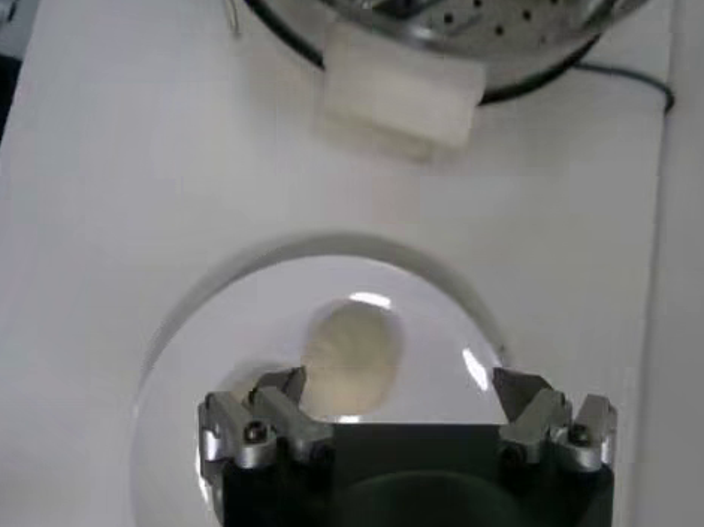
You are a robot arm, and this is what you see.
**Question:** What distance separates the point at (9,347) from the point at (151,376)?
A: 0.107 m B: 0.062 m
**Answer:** A

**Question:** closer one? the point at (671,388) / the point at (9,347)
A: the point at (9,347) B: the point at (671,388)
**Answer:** A

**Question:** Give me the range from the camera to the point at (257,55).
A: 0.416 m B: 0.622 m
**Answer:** A

